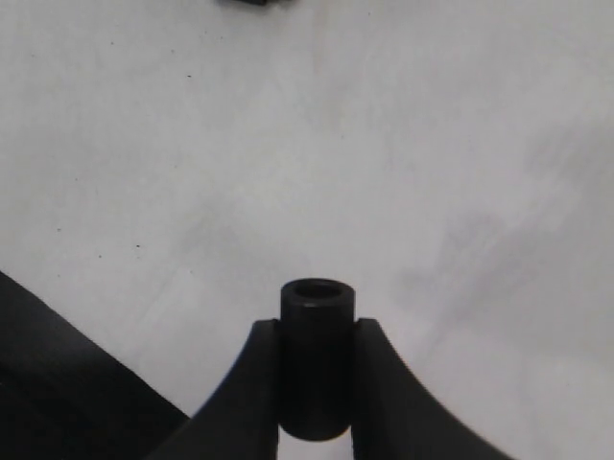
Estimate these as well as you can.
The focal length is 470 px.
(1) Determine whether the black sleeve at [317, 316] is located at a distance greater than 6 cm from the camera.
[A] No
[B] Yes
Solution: B
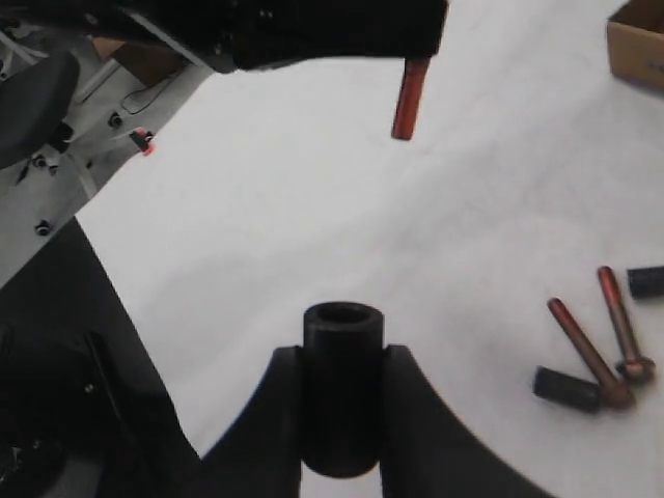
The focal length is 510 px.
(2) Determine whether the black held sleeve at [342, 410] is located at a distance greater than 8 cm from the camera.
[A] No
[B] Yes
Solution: B
